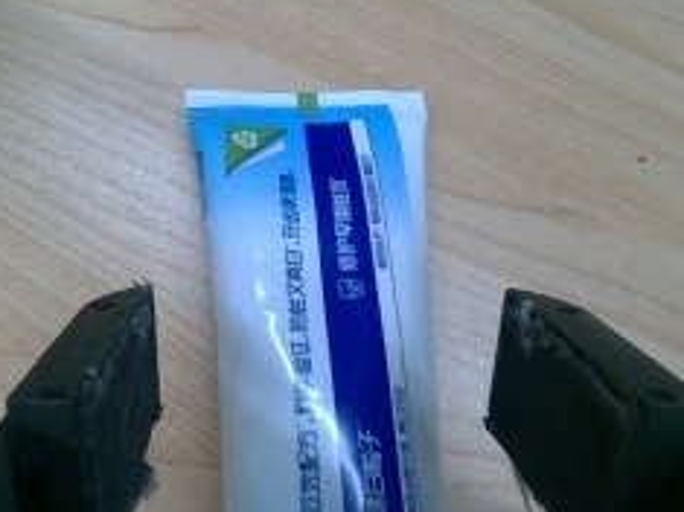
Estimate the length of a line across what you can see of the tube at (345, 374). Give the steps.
Actual size ≈ 4.1 cm
Endpoints: (218, 382), (430, 370)
Size in pixels = √((430 − 218)² + (382 − 370)²) = 212 px
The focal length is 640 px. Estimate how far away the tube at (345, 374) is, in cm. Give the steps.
Distance = focal length × actual size / size in pixels = 640 × 4.1 / 212 = 12.4 cm
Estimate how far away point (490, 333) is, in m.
0.148
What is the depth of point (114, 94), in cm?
15.9
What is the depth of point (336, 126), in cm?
14.7
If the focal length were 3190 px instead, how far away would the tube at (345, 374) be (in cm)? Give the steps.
Distance = focal length × actual size / size in pixels = 3190 × 4.1 / 212 = 61.7 cm
